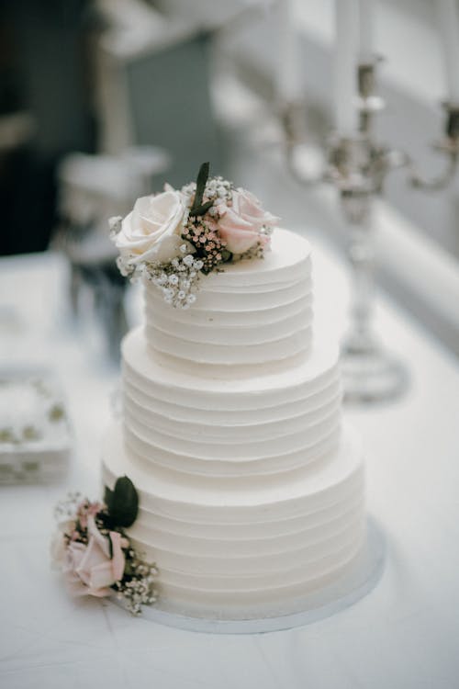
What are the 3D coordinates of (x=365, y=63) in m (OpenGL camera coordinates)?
(0.40, 0.83, -2.70)

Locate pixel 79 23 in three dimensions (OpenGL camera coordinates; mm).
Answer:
(-1302, 2784, -7898)

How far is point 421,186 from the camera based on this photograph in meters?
2.89

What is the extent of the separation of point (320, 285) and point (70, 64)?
16.1ft

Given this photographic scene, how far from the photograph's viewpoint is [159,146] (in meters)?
6.43

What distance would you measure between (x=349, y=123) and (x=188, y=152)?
3969mm

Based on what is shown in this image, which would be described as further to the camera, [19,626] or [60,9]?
[60,9]

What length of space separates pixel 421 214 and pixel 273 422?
108 inches

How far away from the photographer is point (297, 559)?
2.00 m

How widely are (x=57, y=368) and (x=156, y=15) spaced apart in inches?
215

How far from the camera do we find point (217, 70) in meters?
7.41

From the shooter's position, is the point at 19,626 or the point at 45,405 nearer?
the point at 19,626

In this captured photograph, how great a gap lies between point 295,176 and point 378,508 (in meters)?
1.27

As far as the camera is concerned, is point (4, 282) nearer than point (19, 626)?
No

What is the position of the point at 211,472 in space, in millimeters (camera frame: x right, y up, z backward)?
(-39, -277, -1966)

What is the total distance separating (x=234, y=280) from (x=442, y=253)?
7.88 feet

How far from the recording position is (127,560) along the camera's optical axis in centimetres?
204

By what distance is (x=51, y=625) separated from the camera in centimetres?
199

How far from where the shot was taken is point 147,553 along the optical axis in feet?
6.73

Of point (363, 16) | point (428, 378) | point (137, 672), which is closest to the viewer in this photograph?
point (137, 672)

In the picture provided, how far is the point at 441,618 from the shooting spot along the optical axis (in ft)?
6.57

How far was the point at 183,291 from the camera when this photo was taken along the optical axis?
1.87 metres

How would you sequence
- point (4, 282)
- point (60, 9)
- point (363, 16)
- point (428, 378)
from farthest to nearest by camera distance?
point (60, 9)
point (4, 282)
point (428, 378)
point (363, 16)
